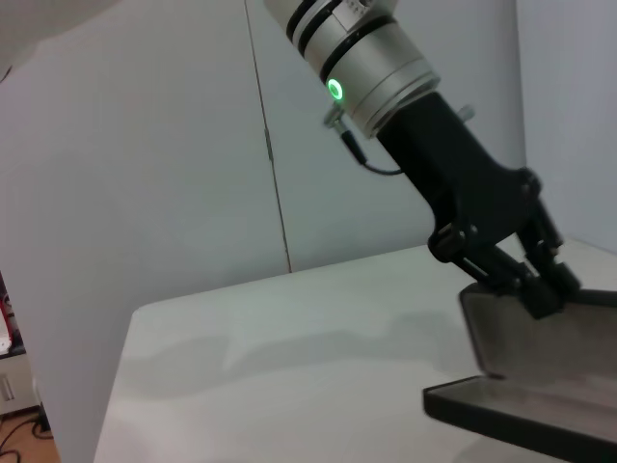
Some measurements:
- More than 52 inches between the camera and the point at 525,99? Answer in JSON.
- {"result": false}
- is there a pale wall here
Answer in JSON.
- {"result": true}
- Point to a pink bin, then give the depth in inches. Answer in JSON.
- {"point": null, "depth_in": null}
